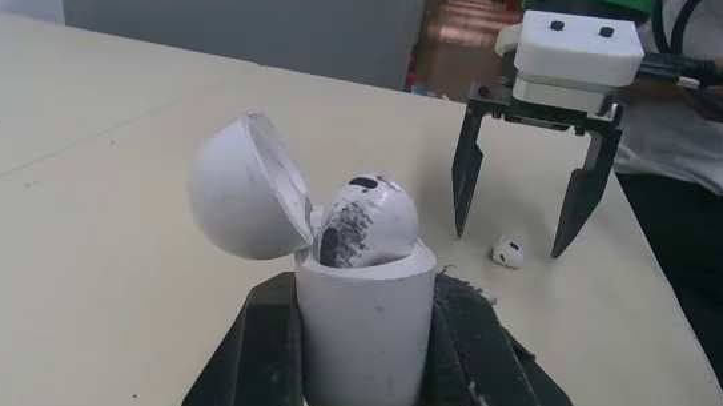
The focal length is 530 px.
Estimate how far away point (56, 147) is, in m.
0.341
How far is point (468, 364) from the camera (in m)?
0.064
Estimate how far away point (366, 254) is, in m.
0.072
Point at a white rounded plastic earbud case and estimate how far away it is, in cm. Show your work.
Pixel: (365, 304)
Edges: (246, 116), (417, 397)
Size in the image = √((417 - 246)² + (397 - 116)²) = 329 px
Physical size ≈ 4.7 cm
Depth = focal length × physical size / size in the image = 530 × 4.7 / 329 = 7.6 cm
